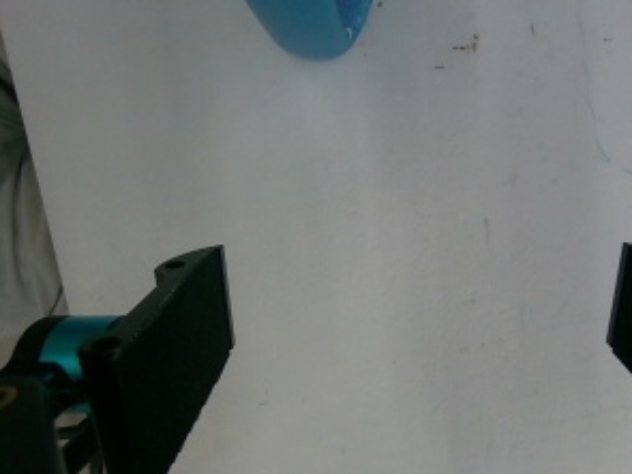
camera to the point at (600, 363) distance pls
The point at (600, 363) is at a depth of 0.241 metres.
At what distance from the camera does the point at (431, 380) appear?
In this image, the depth of the point at (431, 380) is roughly 0.256 metres.
Please report the distance between the lens and the point at (382, 166).
The point at (382, 166) sits 0.247 metres from the camera.
Depth reading at the point at (555, 241)?
Relative to the camera, the point at (555, 241) sits at a depth of 0.238 metres.
the depth at the point at (260, 187)?
In this image, the depth of the point at (260, 187) is roughly 0.257 metres.
Identify the one closer to the camera: the point at (118, 65) or the point at (76, 408).
Comparing the point at (118, 65) with the point at (76, 408), the nearer to the camera is the point at (76, 408).
